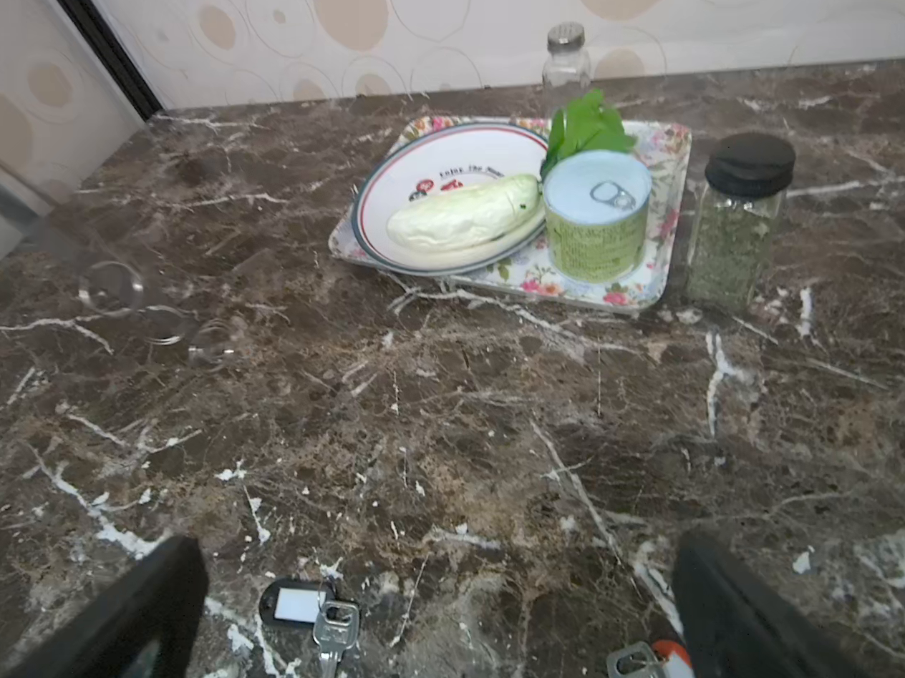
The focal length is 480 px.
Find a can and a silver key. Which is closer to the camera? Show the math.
Can: pixel (599, 182), depth ≈ 34.5 cm
Silver key: pixel (336, 621), depth ≈ 26.9 cm
Comparison: 26.9 < 34.5
Closer to the camera: silver key
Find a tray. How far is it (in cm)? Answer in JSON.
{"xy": [523, 275], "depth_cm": 39.0}
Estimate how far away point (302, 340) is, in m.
0.408
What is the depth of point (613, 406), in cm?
30.8
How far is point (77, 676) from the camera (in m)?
0.063
